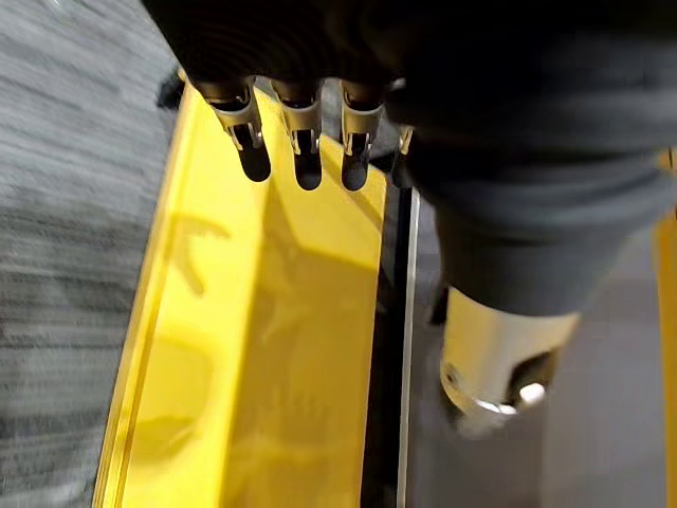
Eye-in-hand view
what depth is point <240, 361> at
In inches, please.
18.0 inches.
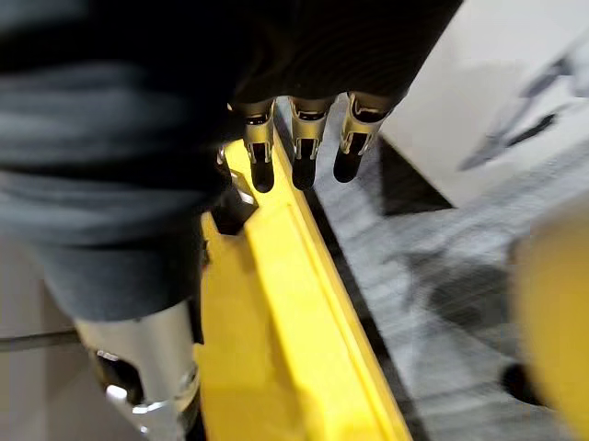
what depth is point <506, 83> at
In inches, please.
9.2 inches.
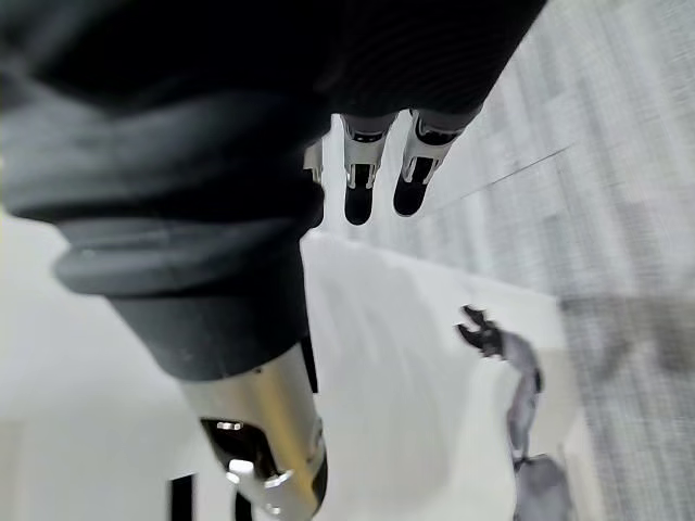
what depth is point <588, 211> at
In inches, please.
19.8 inches.
